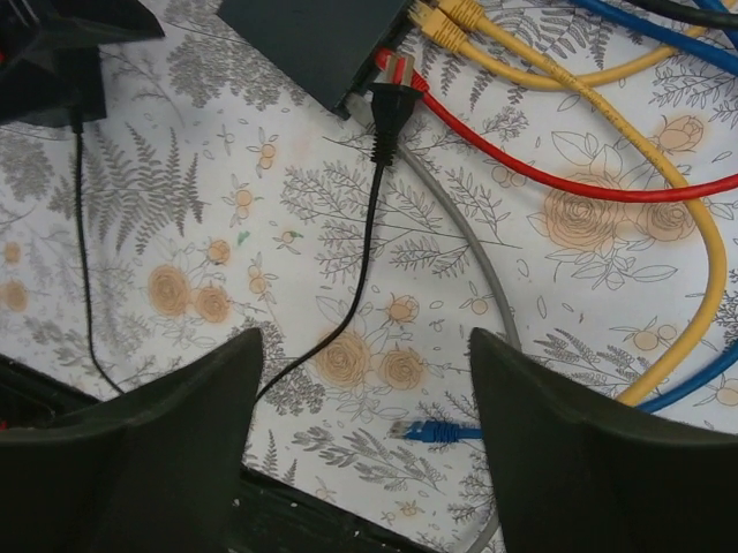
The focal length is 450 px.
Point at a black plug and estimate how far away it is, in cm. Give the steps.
Position in the image: (393, 100)
Endpoints: (394, 54), (397, 145)
Apparent size = sqrt((397 - 394)^2 + (145 - 54)^2) = 91 px
Physical size: about 4.7 cm
Depth = focal length * physical size / apparent size = 450 * 4.7 / 91 = 23.2 cm
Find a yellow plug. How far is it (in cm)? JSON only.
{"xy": [434, 23], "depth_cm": 23.7}
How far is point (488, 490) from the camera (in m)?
0.281
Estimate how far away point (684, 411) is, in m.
0.239
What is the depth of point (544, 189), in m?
0.247
